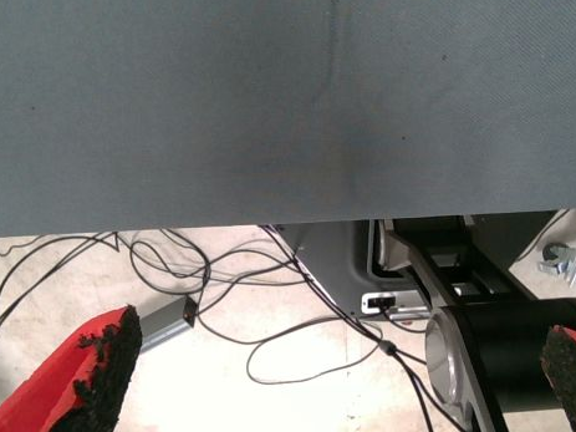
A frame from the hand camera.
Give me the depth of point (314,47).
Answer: It's 18.9 cm away.
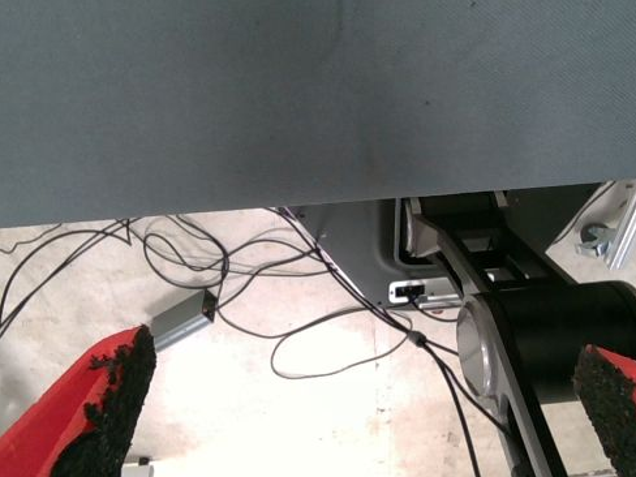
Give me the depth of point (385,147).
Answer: It's 20.2 cm away.
